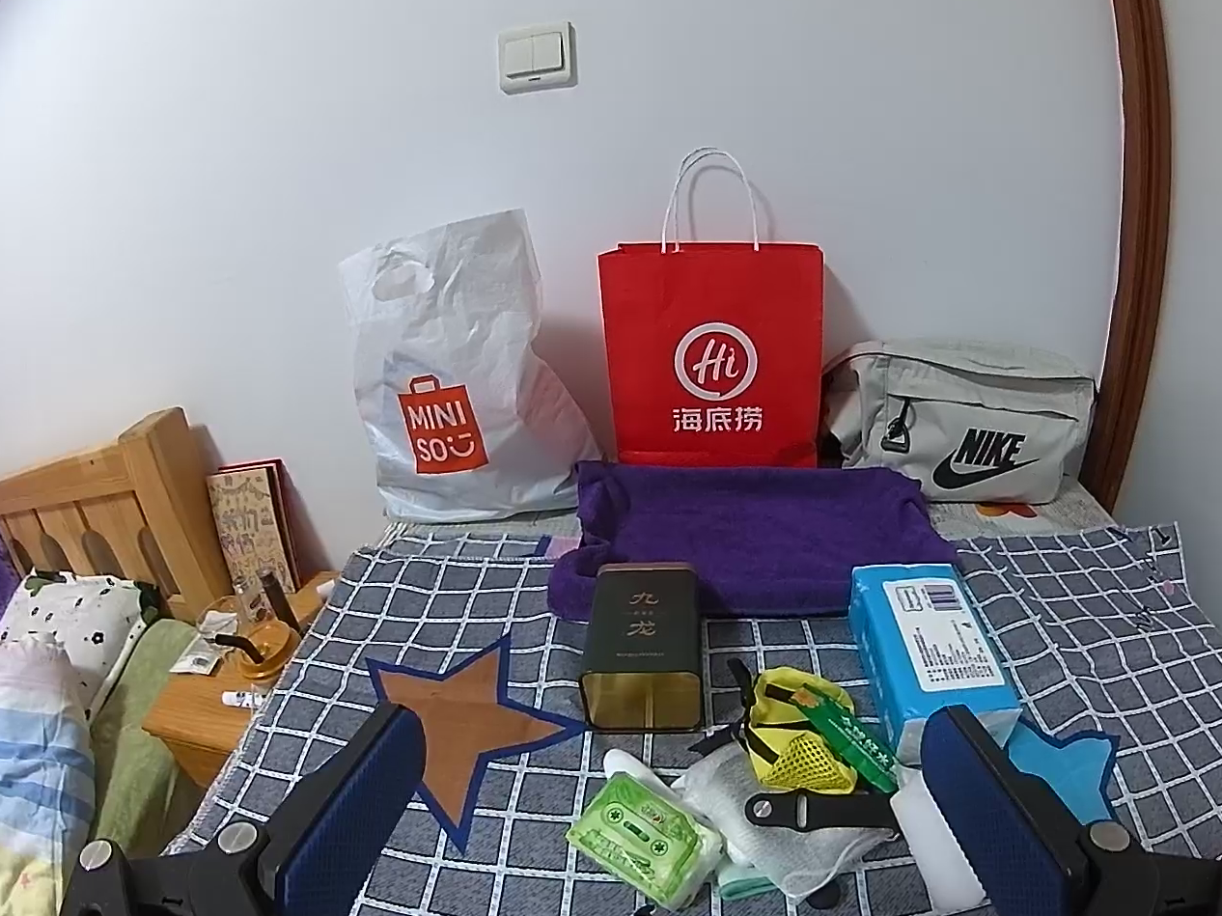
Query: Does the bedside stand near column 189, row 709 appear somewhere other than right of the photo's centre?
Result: yes
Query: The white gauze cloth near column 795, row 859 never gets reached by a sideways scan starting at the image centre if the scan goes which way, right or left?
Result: left
